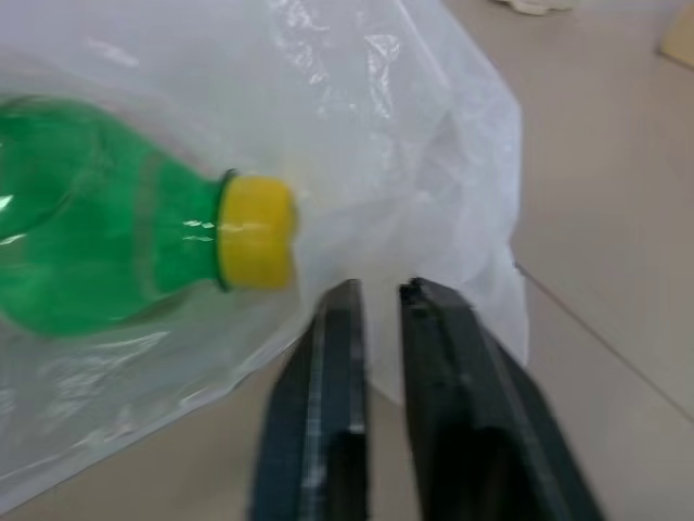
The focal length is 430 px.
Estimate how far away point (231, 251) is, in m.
0.100
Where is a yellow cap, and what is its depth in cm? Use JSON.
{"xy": [255, 233], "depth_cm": 10.0}
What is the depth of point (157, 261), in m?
0.099
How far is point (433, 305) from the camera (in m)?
0.078
